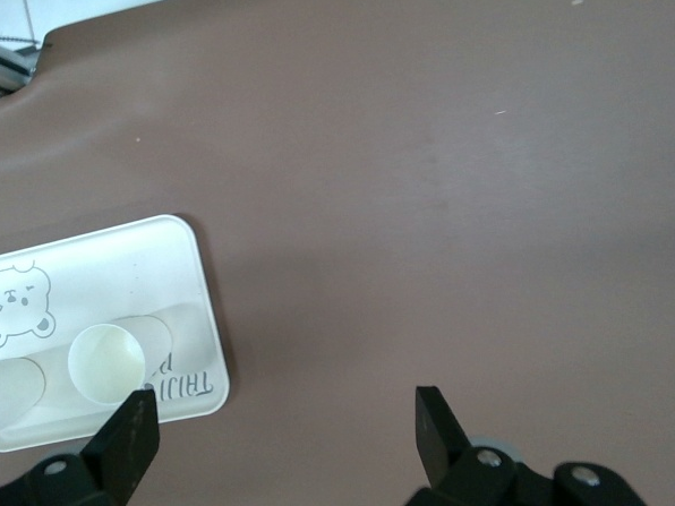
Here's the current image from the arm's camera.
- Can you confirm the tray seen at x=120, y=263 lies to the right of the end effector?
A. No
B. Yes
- A. No
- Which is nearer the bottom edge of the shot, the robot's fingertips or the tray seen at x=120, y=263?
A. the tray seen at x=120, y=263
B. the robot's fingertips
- B. the robot's fingertips
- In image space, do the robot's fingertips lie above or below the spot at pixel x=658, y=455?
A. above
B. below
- A. above
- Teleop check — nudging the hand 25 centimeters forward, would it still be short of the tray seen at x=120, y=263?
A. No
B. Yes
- B. Yes
